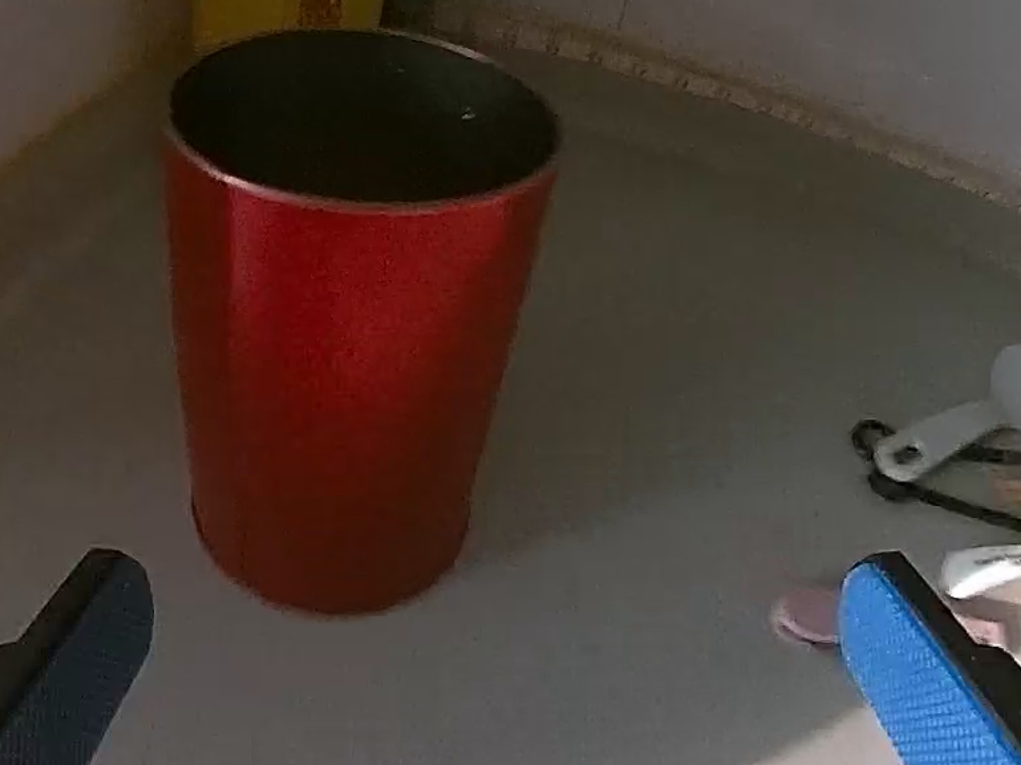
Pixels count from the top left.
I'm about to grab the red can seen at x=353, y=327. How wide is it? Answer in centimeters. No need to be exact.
8 centimeters
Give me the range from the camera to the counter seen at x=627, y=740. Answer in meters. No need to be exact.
0.21 meters
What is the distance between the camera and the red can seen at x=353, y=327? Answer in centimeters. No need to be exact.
17 centimeters
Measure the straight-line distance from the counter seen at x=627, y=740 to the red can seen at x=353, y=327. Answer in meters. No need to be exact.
0.14 meters
